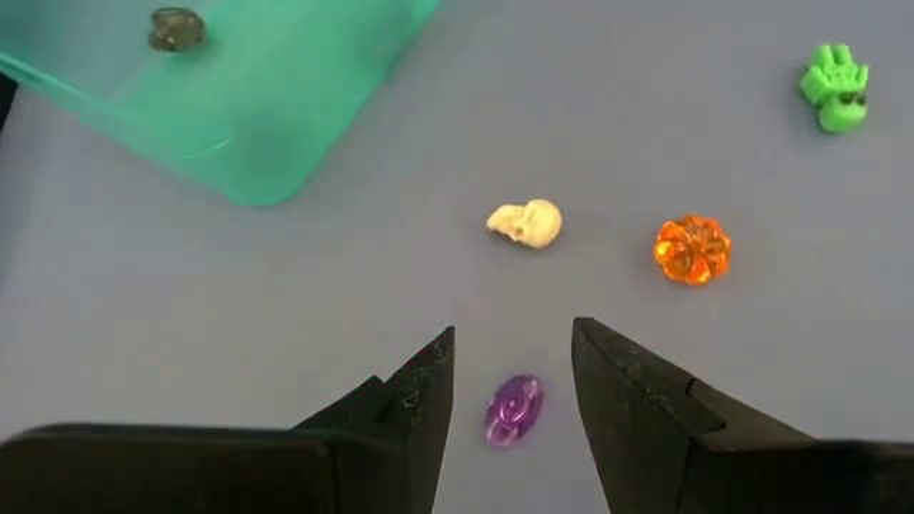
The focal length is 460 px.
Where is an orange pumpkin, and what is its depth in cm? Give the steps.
Location: (693, 249)
Edges: (653, 246), (730, 253)
Apparent span = √((730 - 653)² + (253 - 246)²) = 77 px
Actual span ≈ 2.4 cm
Depth = focal length × actual span / apparent span = 460 × 2.4 / 77 = 14.3 cm
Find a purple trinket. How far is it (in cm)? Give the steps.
Location: (514, 409)
Edges: (495, 446), (531, 375)
Apparent span = √((531 - 495)² + (446 - 375)²) = 80 px
Actual span ≈ 2.4 cm
Depth = focal length × actual span / apparent span = 460 × 2.4 / 80 = 13.8 cm
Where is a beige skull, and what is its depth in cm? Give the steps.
Location: (524, 224)
Edges: (486, 223), (561, 223)
Apparent span = 561 - 486 = 75 px
Actual span ≈ 2.6 cm
Depth = focal length × actual span / apparent span = 460 × 2.6 / 75 = 15.9 cm
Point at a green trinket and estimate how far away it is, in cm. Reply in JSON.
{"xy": [831, 86], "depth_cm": 16.5}
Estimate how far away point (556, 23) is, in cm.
20.4
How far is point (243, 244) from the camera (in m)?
0.178
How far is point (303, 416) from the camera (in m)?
0.150
